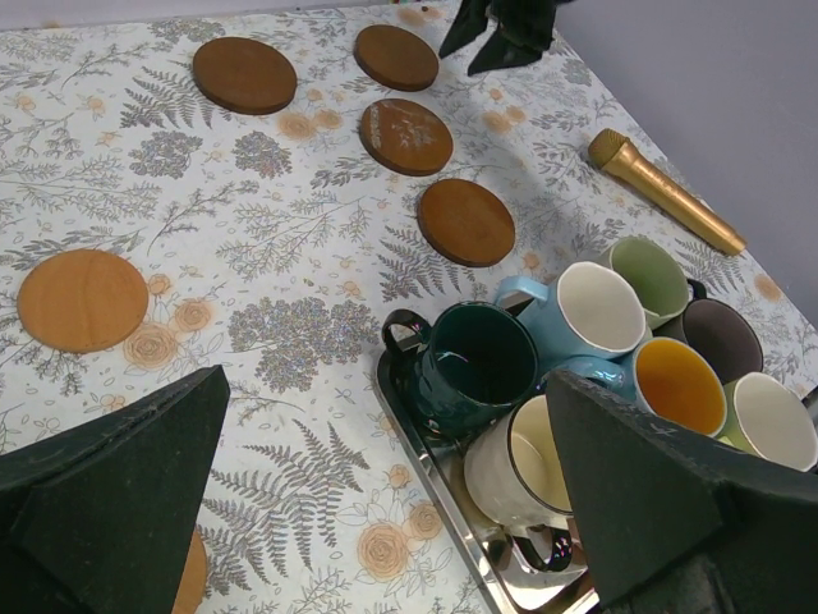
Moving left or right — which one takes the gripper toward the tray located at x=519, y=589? right
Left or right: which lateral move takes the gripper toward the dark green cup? right
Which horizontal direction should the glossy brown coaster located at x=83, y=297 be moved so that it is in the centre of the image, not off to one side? right
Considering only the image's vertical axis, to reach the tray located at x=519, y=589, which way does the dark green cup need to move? down
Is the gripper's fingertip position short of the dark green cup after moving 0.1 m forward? Yep.
